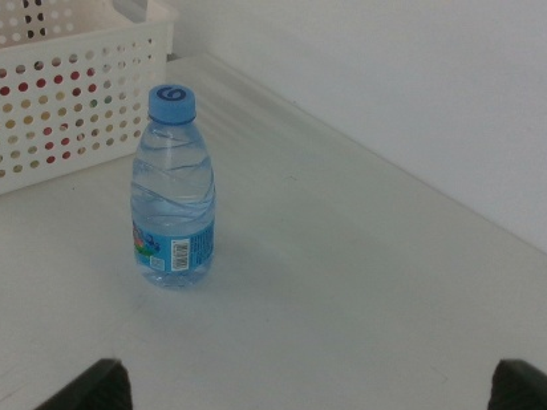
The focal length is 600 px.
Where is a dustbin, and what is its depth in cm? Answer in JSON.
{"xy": [15, 92], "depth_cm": 49.9}
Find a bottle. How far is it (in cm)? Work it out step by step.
Pixel: (173, 186)
Edge pixels: (132, 185), (214, 185)
Size in the image = 214 - 132 = 82 px
Real size: about 6.0 cm
Distance from the camera = focal length * real size / size in the image = 600 * 6.0 / 82 = 43.9 cm
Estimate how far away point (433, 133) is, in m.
0.635
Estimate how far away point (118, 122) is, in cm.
59.7
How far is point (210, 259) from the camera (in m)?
0.503
